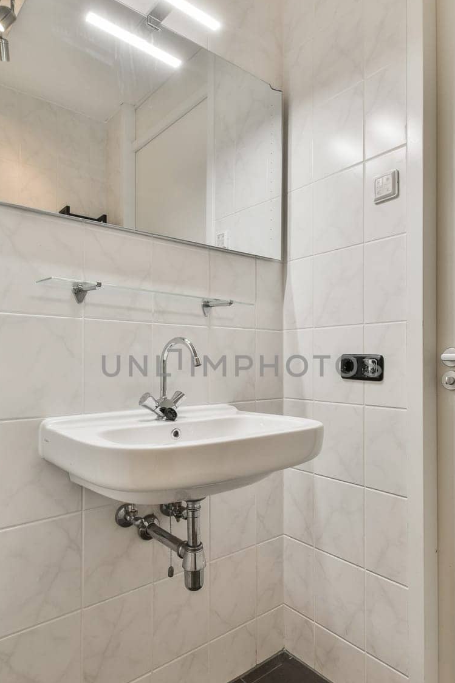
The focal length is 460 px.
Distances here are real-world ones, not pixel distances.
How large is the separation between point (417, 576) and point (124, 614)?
0.78m

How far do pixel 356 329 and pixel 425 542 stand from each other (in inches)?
24.0

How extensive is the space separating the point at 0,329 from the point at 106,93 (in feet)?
2.25

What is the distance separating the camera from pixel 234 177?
1.53 metres

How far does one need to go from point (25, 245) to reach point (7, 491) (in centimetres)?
56

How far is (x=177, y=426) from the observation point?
4.00 ft

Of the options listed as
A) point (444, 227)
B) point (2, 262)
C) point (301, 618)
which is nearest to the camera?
point (2, 262)

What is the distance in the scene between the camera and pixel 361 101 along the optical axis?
4.53ft

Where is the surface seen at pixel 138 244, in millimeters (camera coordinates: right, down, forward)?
(-243, -265, 1288)

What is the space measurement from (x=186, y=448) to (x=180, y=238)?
730mm

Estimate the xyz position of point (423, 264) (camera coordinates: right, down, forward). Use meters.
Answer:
(0.51, -0.20, 1.21)

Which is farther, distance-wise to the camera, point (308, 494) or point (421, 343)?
point (308, 494)

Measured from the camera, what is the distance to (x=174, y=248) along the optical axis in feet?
4.48

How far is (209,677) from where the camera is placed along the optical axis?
53.1 inches

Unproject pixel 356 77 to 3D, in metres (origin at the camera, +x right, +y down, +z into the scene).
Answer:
(0.38, -0.78, 1.40)

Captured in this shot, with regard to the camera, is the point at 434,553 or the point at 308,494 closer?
the point at 434,553

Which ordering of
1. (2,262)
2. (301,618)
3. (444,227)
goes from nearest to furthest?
1. (2,262)
2. (444,227)
3. (301,618)

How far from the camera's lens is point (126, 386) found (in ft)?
4.05

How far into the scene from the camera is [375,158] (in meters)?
1.34

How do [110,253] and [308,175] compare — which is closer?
[110,253]

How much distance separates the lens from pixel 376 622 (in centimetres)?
126

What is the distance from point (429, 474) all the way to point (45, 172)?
4.03ft

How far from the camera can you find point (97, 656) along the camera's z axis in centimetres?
113
